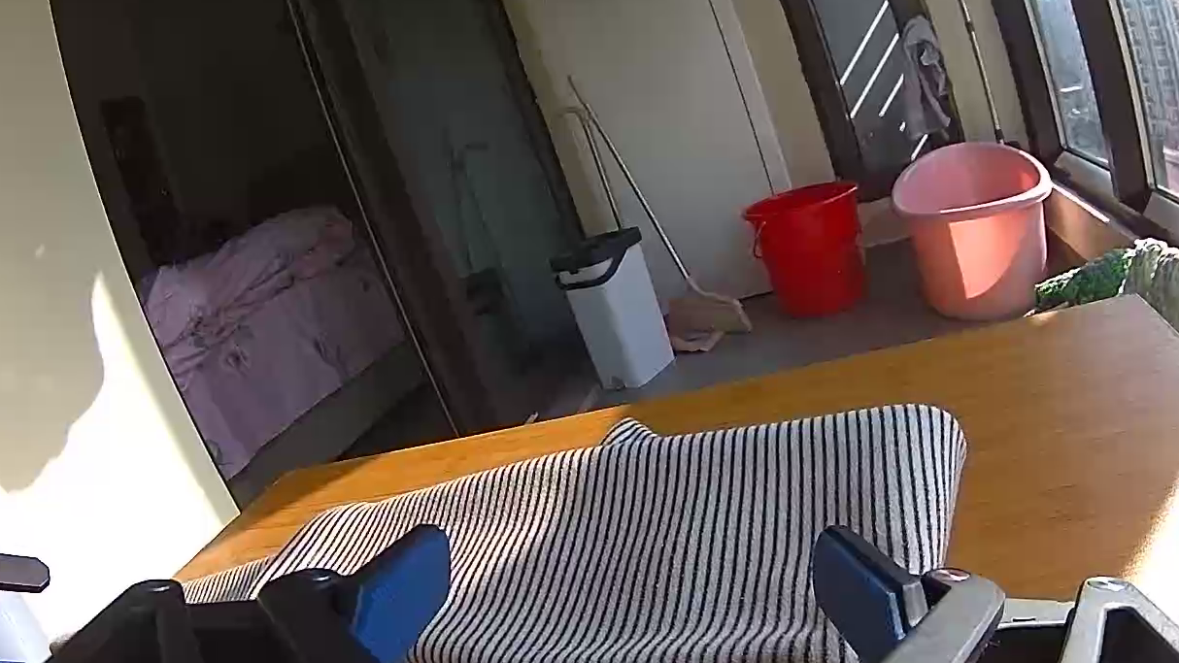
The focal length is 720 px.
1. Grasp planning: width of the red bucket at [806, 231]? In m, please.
Somewhere near 0.277 metres.
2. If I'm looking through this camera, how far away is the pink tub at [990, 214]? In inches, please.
The camera is 58.7 inches from the pink tub at [990, 214].
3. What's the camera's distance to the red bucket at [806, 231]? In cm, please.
Estimated at 191.6 centimetres.
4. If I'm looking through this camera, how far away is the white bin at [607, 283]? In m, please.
Estimated at 1.854 metres.
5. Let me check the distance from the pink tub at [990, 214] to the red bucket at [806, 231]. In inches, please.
approx 21.6 inches
